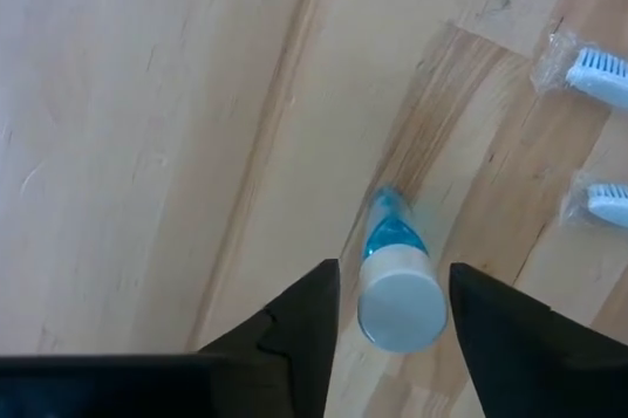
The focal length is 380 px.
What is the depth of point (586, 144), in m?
0.169
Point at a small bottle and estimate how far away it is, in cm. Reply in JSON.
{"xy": [402, 301], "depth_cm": 9.1}
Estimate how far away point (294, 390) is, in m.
0.062
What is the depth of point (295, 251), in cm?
18.3
